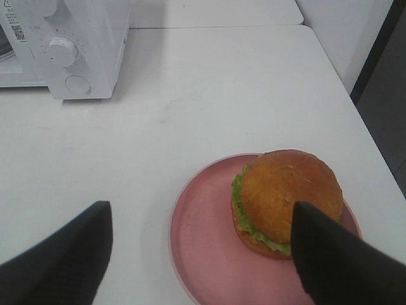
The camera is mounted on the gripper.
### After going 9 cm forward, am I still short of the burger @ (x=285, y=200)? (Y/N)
Y

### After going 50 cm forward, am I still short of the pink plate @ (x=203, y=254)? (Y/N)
N

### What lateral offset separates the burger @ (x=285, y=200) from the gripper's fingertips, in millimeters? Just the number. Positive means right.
79

